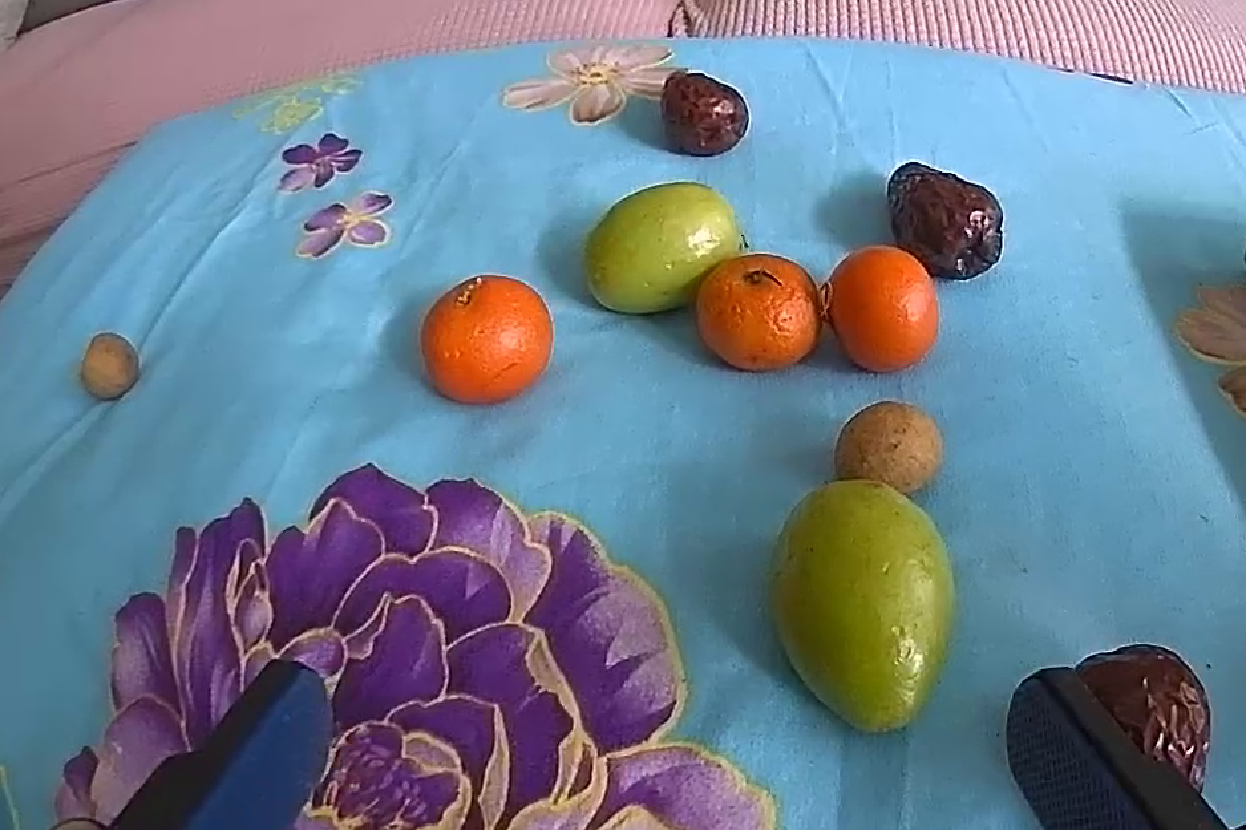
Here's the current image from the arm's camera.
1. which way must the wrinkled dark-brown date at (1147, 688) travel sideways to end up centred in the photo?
left
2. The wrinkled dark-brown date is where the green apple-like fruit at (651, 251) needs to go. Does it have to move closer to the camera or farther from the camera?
closer
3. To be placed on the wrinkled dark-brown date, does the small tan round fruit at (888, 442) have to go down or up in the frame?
down
